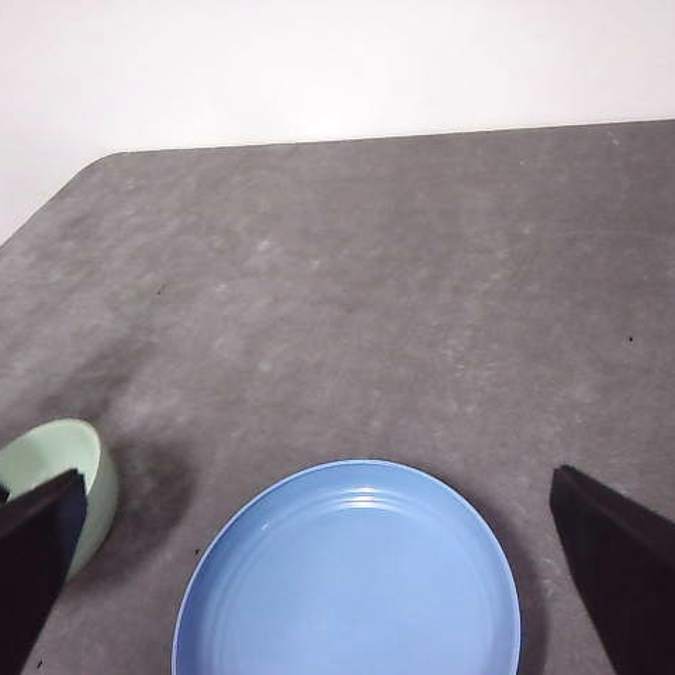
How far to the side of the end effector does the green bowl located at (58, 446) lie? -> Left 21 cm.
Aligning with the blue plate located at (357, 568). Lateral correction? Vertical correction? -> Right 2 cm and down 20 cm.
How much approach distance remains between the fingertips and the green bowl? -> About 33 cm.
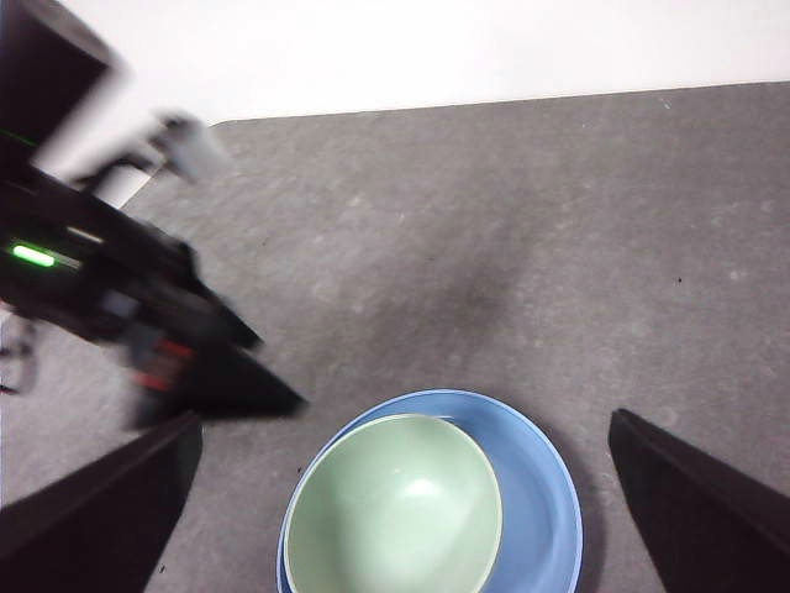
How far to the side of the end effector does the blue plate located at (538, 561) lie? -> Right 8 cm.
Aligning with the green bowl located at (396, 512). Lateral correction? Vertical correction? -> Left 1 cm and down 21 cm.
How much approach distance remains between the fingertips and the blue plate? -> About 16 cm.
